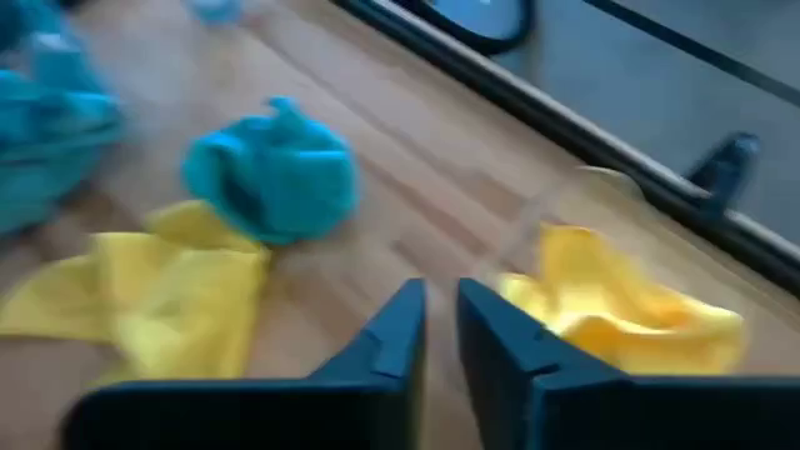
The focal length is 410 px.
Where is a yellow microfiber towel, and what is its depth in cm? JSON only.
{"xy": [154, 295], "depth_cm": 31.9}
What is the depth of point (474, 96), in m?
0.42
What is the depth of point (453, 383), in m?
0.32
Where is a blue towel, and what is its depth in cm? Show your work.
Location: (270, 169)
Edge pixels: (221, 131), (338, 222)
Span in pixels = √((338 − 221)² + (222 − 131)²) = 148 px
Real span ≈ 12.4 cm
Distance from the camera = focal length × real span ÷ span in pixels = 410 × 12.4 ÷ 148 = 34.4 cm
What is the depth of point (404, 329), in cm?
7.5
